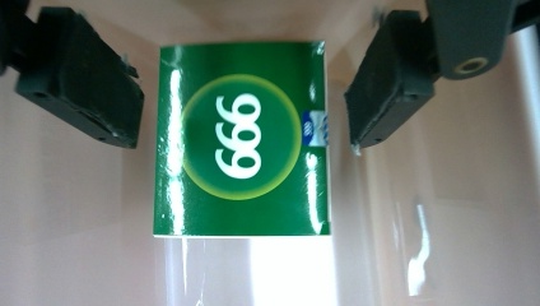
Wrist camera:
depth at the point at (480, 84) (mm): 192
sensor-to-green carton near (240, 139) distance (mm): 127
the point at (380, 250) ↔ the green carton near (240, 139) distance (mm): 126
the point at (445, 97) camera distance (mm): 193
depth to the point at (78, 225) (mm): 197
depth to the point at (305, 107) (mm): 120
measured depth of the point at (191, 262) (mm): 189
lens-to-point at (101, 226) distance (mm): 196
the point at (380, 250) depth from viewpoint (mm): 184
